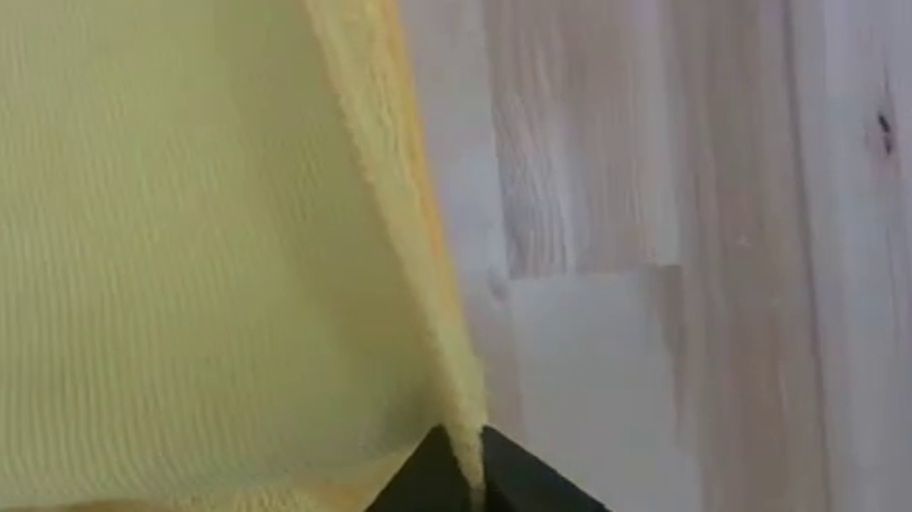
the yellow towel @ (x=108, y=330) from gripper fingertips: 0.076 m
